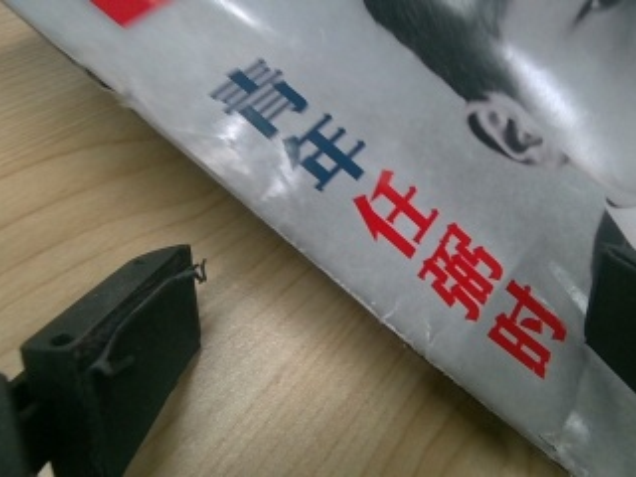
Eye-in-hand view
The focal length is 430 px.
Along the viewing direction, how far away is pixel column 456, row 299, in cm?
9.3 cm.
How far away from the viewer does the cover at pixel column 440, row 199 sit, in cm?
9.9 cm.
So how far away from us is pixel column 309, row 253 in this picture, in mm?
89 mm.
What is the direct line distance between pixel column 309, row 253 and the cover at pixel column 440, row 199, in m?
0.034 m.
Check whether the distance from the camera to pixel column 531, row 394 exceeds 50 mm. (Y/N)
Y.
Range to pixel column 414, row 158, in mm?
104 mm.
